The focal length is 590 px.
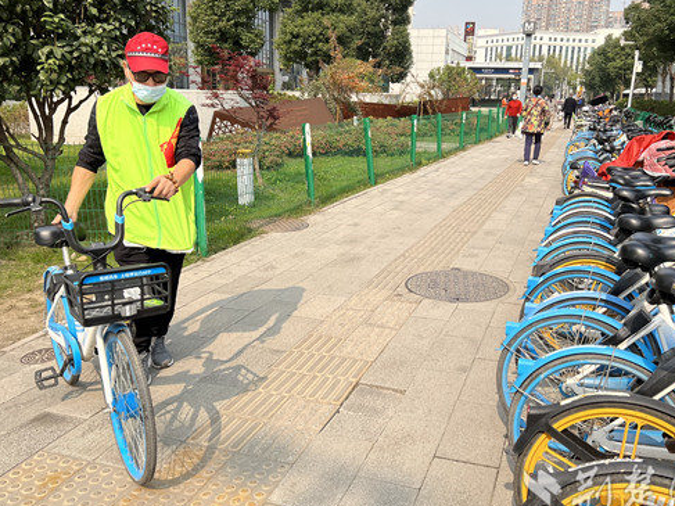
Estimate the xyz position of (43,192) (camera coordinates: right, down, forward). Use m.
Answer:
(-3.66, -0.76, 7.43)

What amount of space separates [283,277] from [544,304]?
3.26 meters

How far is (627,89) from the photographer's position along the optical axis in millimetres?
65919

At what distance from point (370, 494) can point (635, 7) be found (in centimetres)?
4024

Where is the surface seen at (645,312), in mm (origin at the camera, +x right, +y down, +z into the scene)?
(1446, 280, 2767)

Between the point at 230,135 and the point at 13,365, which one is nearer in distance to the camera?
the point at 13,365

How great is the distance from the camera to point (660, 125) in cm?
1257

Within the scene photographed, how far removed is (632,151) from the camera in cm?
601

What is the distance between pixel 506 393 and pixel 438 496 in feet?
2.77

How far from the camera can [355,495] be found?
2788 millimetres

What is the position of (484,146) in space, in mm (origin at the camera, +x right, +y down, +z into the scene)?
(4933, -3579, 19878)

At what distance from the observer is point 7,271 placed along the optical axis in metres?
6.44

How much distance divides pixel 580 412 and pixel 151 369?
114 inches

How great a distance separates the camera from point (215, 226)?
25.5 ft

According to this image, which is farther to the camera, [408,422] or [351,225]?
[351,225]

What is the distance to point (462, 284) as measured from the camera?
5808mm

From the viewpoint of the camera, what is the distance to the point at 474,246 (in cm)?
723

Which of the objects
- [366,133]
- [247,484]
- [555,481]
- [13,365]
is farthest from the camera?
[366,133]

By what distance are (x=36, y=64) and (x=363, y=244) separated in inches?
164

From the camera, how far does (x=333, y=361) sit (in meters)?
4.20

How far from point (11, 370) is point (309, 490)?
8.06 ft

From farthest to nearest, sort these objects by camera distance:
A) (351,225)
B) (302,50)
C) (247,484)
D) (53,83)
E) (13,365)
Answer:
(302,50) → (351,225) → (53,83) → (13,365) → (247,484)

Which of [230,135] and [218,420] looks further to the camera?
[230,135]
